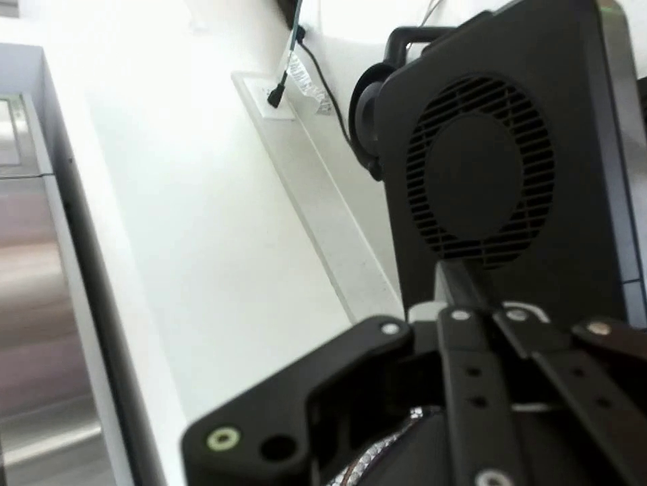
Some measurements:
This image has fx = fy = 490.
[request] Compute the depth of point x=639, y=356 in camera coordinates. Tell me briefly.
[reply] The camera is 10.2 cm from point x=639, y=356.
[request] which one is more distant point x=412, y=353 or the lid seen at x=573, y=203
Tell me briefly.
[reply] Looks like the lid seen at x=573, y=203.
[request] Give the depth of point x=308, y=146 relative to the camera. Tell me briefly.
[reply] About 104.6 cm from the camera.
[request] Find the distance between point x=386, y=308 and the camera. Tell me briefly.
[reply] Approximately 90.5 cm.
